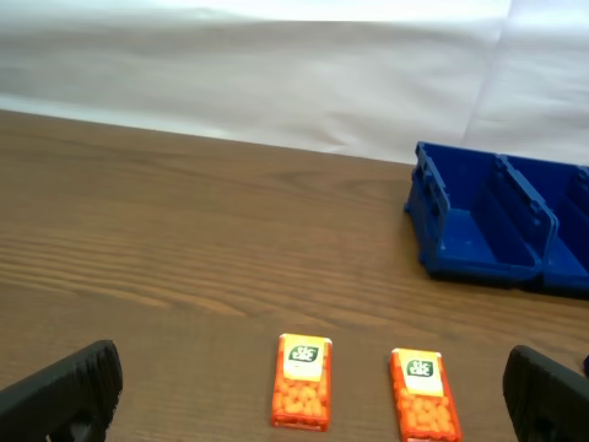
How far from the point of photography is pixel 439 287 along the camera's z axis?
0.37m

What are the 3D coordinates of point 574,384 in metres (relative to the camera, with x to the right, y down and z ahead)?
(0.052, 0.030, 0.071)

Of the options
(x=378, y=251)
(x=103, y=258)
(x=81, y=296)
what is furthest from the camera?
(x=378, y=251)

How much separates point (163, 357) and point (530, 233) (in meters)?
0.34

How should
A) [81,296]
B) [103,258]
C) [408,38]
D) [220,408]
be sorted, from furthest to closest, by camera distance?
[408,38], [103,258], [81,296], [220,408]

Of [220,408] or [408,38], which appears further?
[408,38]

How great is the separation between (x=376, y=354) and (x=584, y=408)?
246 millimetres

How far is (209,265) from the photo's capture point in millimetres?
366

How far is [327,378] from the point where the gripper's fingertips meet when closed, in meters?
0.19

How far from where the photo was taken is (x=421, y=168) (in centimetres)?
42.1

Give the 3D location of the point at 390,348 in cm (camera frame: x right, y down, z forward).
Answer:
(7.5, 9.9, 30.7)

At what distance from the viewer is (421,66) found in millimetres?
519

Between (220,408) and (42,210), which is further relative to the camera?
(42,210)

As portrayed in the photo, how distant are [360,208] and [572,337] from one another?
9.70 inches

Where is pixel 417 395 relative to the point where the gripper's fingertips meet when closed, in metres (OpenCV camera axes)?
(0.078, 0.079, 0.161)

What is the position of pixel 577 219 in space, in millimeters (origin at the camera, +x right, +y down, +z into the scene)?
(322, -2, 441)

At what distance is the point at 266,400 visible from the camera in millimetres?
261

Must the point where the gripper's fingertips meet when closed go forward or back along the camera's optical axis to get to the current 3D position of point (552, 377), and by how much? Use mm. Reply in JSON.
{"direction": "back", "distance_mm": 22}

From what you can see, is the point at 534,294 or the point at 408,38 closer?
the point at 534,294

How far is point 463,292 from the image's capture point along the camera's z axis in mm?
369

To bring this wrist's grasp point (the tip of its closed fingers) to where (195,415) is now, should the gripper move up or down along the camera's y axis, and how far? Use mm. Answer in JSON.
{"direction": "down", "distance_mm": 86}

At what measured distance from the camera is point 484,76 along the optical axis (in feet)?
1.70

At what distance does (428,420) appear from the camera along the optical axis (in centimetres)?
24.3

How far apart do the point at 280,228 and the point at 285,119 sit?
21.4 centimetres

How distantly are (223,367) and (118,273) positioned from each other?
0.14 metres

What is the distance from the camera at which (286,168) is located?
548 mm

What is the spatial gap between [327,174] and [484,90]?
0.788 ft
